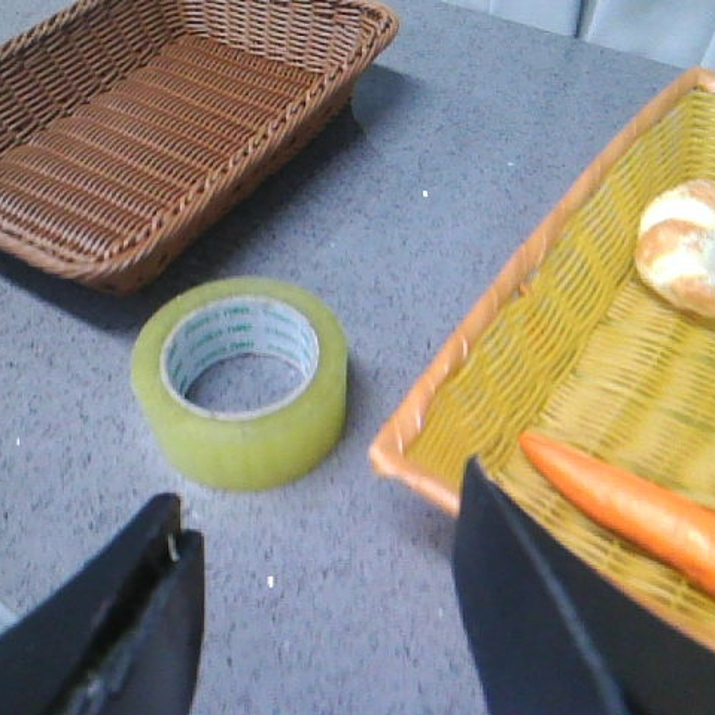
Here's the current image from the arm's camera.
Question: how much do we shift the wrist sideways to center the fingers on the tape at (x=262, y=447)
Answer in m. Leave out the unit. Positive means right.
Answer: -0.027

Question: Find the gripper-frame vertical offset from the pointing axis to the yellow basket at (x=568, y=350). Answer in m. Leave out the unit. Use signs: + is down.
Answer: 0.077

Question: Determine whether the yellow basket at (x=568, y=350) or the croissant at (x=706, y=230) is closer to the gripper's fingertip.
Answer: yellow basket

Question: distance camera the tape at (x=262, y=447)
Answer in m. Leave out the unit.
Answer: 0.350

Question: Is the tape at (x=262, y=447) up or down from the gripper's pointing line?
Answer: down

